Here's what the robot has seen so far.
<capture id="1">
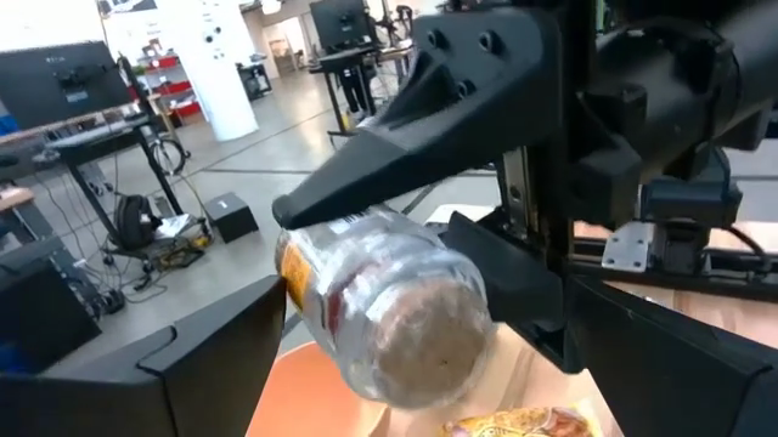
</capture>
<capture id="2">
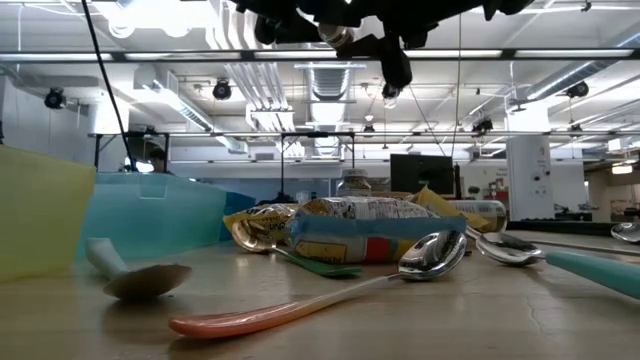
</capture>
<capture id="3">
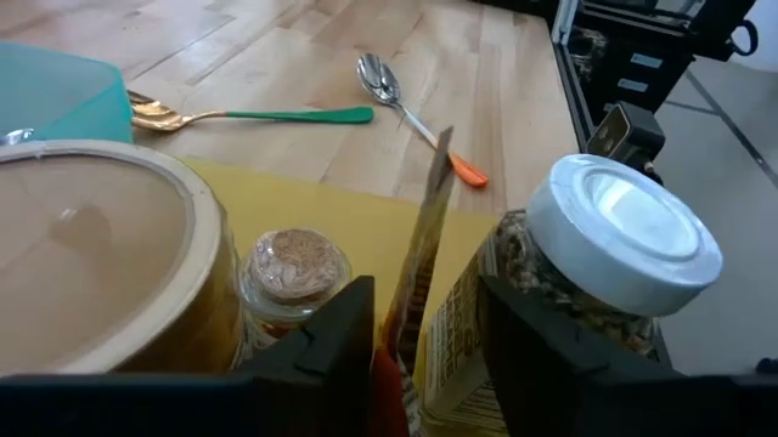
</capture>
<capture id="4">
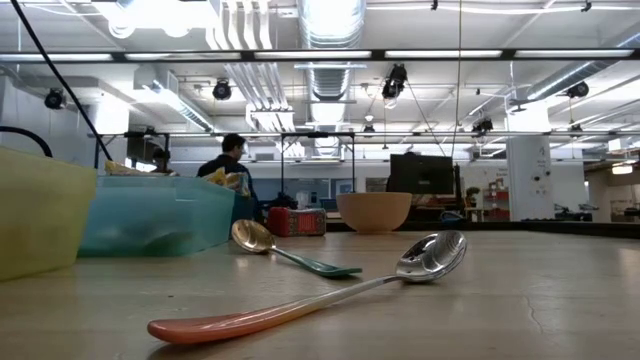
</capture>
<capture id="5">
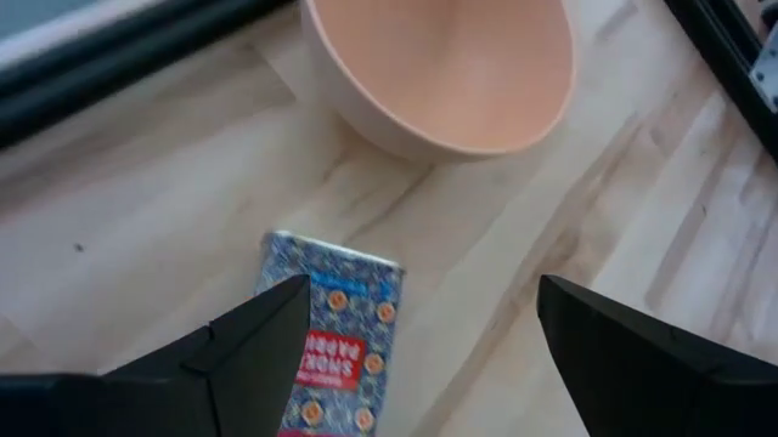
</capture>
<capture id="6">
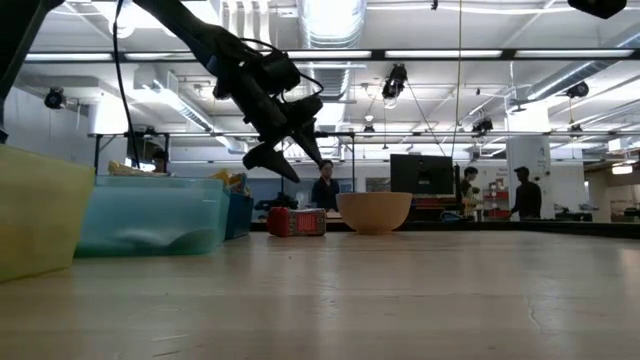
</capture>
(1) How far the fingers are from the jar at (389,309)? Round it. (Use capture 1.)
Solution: 0.04 metres
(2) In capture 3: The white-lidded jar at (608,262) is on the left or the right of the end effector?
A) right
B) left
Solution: A) right
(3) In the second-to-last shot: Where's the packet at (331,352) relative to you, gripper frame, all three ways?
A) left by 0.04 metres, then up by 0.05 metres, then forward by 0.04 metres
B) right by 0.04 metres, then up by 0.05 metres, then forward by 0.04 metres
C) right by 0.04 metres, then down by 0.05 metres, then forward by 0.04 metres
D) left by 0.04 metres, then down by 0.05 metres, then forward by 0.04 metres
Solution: D) left by 0.04 metres, then down by 0.05 metres, then forward by 0.04 metres
